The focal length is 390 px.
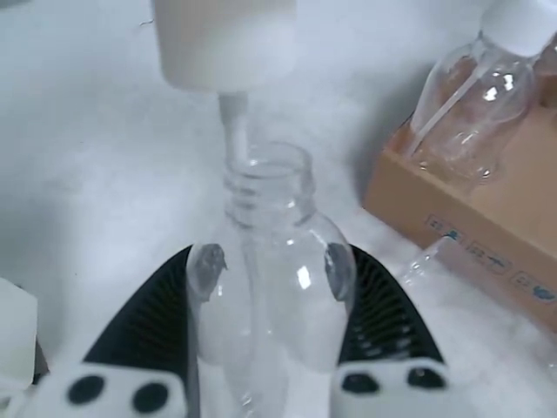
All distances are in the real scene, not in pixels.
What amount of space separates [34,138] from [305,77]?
216 mm

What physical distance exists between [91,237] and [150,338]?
171 millimetres

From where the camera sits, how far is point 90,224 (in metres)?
0.24

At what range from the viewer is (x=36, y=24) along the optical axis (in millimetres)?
367

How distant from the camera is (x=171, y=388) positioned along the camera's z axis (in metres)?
0.08

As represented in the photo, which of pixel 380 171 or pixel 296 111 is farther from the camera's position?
pixel 296 111

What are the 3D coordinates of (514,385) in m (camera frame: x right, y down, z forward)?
(0.112, 0.086, 0.191)

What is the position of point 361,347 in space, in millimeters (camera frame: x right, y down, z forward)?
(17, 31, 89)

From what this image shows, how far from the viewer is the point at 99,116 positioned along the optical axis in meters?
0.30

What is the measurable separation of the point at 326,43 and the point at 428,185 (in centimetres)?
23.3

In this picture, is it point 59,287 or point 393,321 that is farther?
point 59,287

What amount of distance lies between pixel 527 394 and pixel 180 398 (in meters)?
0.18

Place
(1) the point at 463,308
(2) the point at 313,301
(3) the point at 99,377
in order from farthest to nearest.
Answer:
(1) the point at 463,308, (2) the point at 313,301, (3) the point at 99,377

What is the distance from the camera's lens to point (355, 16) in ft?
1.30

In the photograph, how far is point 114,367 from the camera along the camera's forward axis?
0.08 meters

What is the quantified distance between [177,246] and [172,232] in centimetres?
1.1

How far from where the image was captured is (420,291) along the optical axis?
0.21 m

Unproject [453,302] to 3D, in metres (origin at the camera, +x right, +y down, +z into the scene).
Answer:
(0.090, 0.050, 0.211)

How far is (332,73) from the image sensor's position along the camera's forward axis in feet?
1.13

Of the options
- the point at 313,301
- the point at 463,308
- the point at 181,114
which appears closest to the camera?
the point at 313,301

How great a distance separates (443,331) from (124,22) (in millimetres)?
375

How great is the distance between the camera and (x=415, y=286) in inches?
8.56
